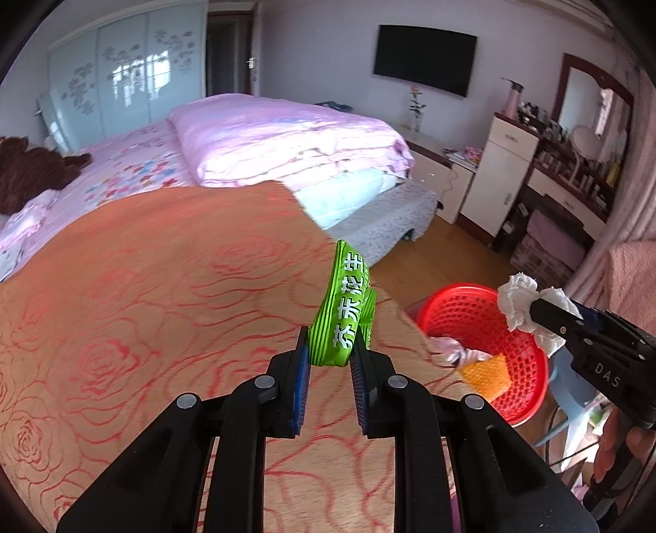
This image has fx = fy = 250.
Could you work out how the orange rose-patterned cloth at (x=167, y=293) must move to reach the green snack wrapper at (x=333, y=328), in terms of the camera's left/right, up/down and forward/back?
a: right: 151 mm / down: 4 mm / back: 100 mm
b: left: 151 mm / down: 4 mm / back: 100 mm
a
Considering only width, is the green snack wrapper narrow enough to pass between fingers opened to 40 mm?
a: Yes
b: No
a
